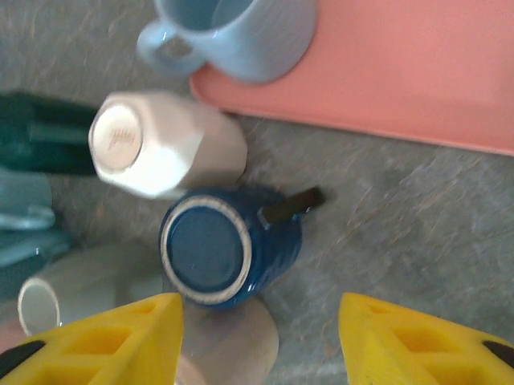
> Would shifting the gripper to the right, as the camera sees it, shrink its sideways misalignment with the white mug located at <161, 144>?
No.
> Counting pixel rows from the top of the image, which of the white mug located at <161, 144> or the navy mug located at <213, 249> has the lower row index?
The white mug.
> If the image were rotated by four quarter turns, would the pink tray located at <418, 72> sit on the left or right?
Right.
